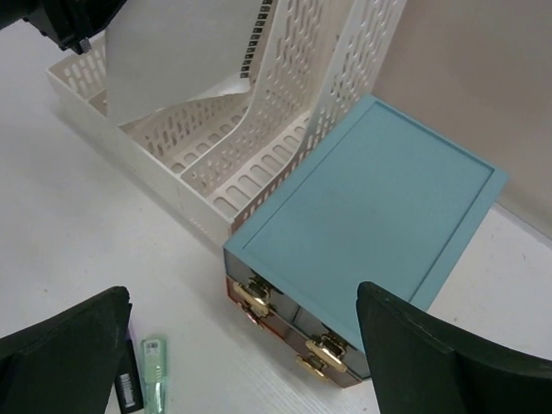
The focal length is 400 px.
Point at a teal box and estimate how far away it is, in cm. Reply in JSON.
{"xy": [384, 207], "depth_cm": 35.1}
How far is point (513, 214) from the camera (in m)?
0.52
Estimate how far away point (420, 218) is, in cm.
34.7
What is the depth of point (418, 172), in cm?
36.8
